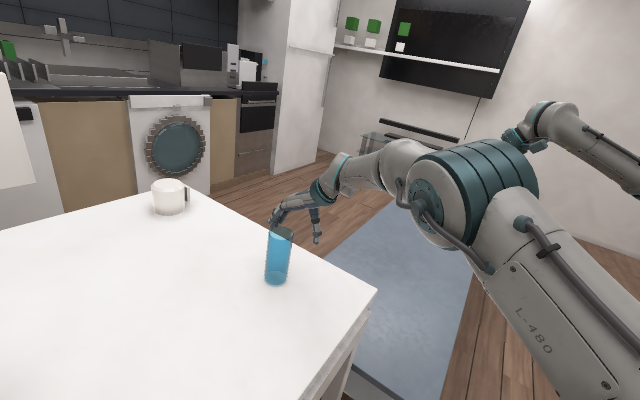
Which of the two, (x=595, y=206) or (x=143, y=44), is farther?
(x=595, y=206)

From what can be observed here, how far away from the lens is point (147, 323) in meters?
0.584

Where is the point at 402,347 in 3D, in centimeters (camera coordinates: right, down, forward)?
(28.4, 50.8, 101.0)

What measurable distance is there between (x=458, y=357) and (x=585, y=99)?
9.382 feet

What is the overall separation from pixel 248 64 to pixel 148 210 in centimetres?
229.3

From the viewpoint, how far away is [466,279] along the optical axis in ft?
4.661

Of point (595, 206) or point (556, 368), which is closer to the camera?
point (556, 368)

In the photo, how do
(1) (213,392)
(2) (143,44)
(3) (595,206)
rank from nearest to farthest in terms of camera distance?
(1) (213,392) → (2) (143,44) → (3) (595,206)

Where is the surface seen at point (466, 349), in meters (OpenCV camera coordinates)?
(0.799, 0.815, 1.600)

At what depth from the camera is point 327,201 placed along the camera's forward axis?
626mm

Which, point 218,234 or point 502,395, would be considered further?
point 502,395

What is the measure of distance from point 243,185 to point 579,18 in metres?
3.513

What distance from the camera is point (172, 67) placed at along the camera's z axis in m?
2.260

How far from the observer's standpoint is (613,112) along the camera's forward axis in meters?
2.743

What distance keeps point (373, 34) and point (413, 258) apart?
3248 mm

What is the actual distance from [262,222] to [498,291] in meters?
2.274

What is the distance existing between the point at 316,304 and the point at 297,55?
2.817m

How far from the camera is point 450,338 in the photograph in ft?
3.542

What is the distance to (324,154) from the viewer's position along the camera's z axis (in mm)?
4392

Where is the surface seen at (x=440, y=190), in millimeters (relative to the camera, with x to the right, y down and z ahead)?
(101, -8, 245)

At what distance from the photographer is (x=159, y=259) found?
0.751 metres

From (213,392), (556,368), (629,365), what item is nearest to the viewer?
(629,365)

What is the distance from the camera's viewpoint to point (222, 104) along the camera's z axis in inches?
97.73
